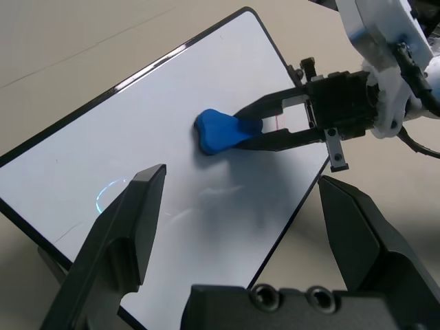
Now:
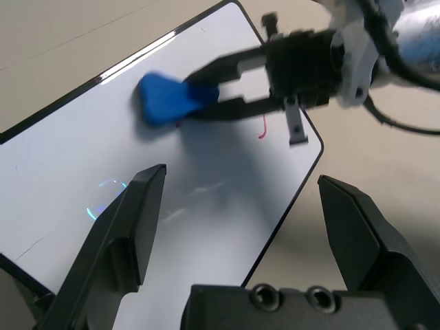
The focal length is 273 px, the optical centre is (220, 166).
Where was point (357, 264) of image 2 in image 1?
on the gripper
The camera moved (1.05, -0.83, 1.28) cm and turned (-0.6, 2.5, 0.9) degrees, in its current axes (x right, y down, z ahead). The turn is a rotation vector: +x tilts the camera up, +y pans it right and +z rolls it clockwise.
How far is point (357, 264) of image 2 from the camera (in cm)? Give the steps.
Match in image 1: it moves with the camera, so can't triangulate
Depth ≈ 8.9 cm
